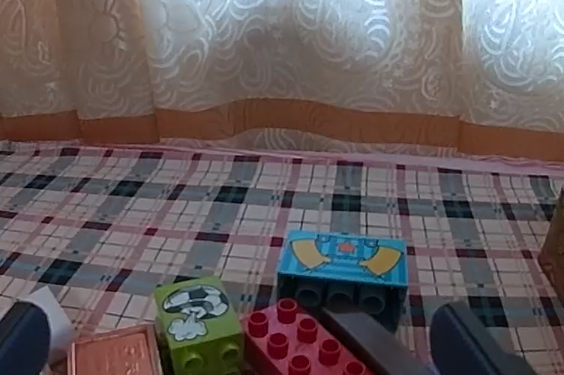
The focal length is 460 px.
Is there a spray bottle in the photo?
No, there is no spray bottle in the photo.
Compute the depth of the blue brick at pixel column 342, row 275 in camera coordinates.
~20.8 centimetres
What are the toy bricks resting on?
The toy bricks are resting on a plaid cloth.
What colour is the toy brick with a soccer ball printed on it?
Green
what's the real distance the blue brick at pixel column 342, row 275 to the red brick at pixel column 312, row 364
~4.8 centimetres
